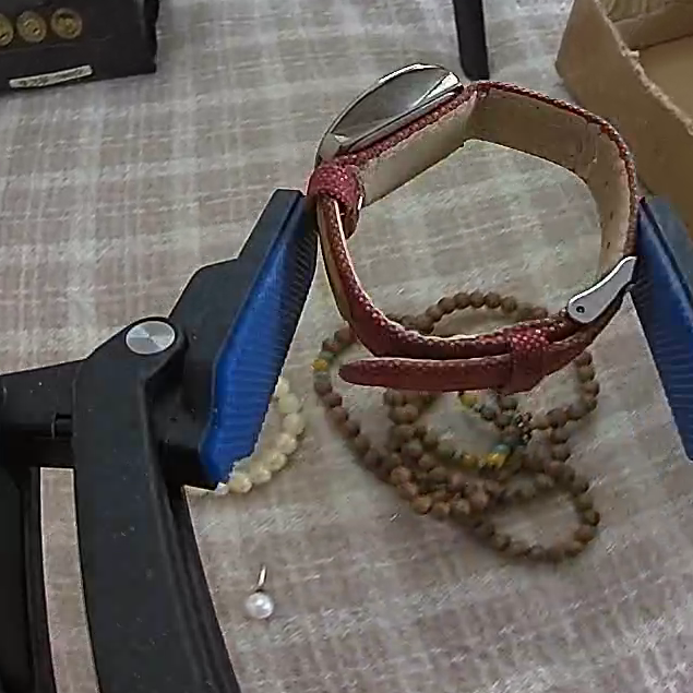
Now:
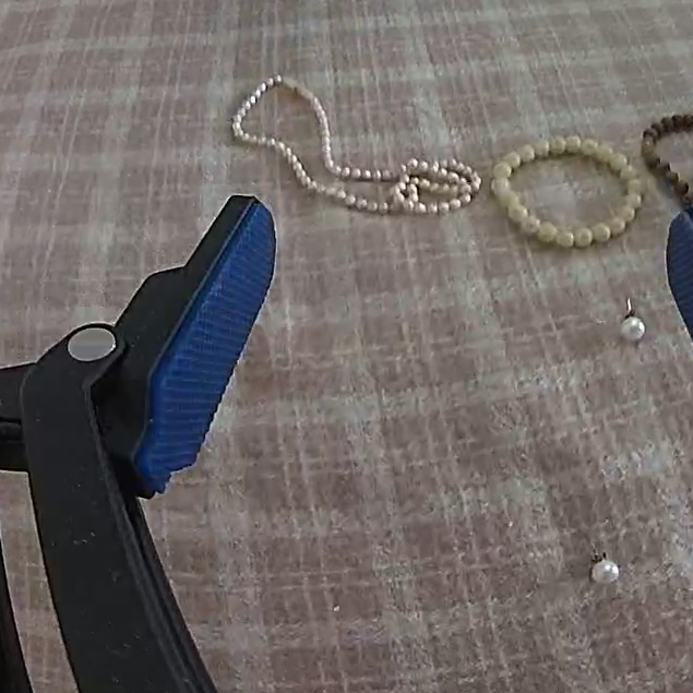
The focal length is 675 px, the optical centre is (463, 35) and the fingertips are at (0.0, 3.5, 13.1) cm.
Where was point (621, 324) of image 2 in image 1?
[248, 600]
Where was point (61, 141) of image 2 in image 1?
out of view
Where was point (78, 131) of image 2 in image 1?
out of view
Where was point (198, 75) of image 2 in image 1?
out of view
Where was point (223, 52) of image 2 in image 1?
out of view
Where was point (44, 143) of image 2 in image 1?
out of view
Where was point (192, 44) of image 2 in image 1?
out of view
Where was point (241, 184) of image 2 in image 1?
out of view
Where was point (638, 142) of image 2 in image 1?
[314, 357]
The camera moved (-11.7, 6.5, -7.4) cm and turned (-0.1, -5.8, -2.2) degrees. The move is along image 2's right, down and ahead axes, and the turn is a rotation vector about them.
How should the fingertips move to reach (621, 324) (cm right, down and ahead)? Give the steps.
Same point in image 1: (248, 600)
Lens distortion: too large to triangulate
Depth ≈ 22.7 cm
Right of the camera ≈ 5.8 cm
Down from the camera ≈ 10.6 cm
From the fingertips = (right, down, depth) − fingertips = (5.8, 10.6, 22.7) − (0.0, 3.5, 13.1) = (5.8, 7.1, 9.6) cm
Would closing now pinch that exact spot? no
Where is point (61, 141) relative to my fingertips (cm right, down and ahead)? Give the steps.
Same point in image 1: out of view, so can't triangulate
Depth ≈ 26.7 cm
Right of the camera ≈ -18.4 cm
Down from the camera ≈ 4.8 cm
From the fingertips = (right, down, depth) − fingertips = (-18.4, 4.8, 26.7) − (0.0, 3.5, 13.1) = (-18.4, 1.3, 13.6) cm
Would closing now pinch that exact spot? no
